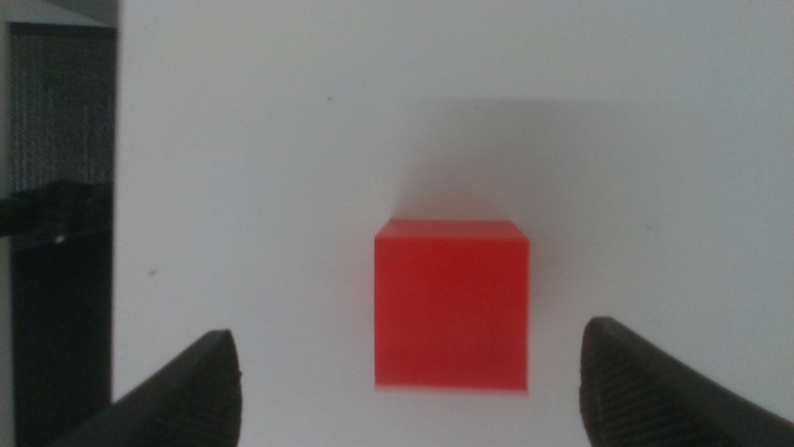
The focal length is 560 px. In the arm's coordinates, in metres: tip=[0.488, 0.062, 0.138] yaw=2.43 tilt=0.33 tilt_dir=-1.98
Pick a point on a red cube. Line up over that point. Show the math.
Red cube: at (452, 304)
Going straight down, the gripper lands at: (432, 306)
Offset right in the image ≈ 0.006 m
Offset up in the image ≈ 0.000 m
Image right, in the arm's axes = (cos(yaw), sin(yaw)) = (cos(2.43), sin(2.43)) = (-0.757, 0.653)
Image up, in the arm's axes = (-sin(yaw), cos(yaw)) = (-0.653, -0.757)
Move = offset right · image right + offset up · image up = 0.006 · (-0.757, 0.653) + 0.000 · (-0.653, -0.757) = (-0.005, 0.004) m
New position = tip + move = (0.488, 0.062) + (-0.005, 0.004) = (0.483, 0.066) m
Length of the move = √((-0.005)² + 0.004²) = 0.006 m
Lined up to begin with (within 0.02 m)? 0.006 < 0.02, so yes
